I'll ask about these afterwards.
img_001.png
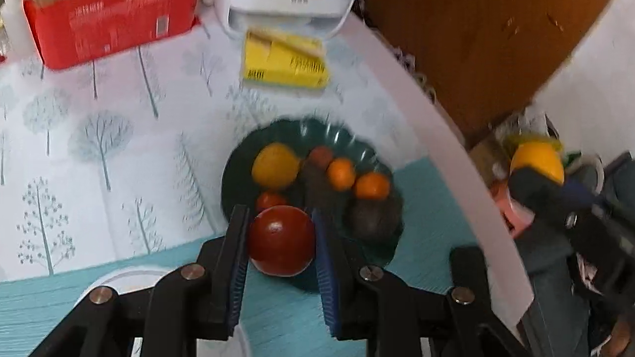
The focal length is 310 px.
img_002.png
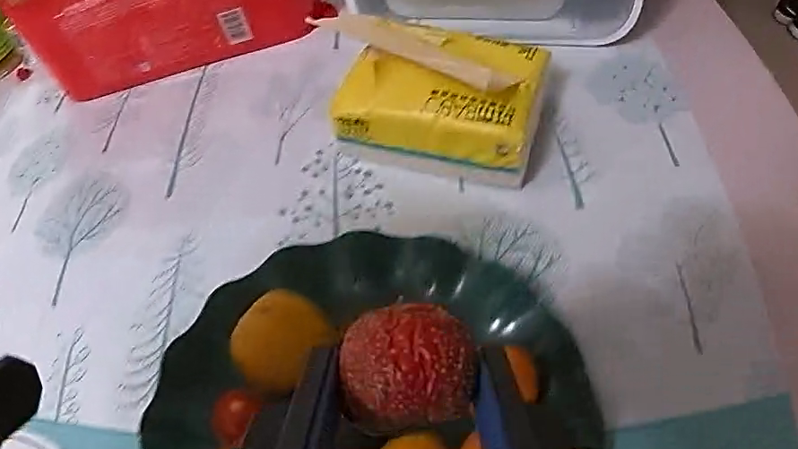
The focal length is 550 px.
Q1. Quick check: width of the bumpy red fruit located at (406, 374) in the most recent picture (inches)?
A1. 1.2

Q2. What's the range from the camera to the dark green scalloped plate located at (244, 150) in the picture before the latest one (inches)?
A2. 14.9

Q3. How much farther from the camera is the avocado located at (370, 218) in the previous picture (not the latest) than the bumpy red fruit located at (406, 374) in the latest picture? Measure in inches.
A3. 8.7

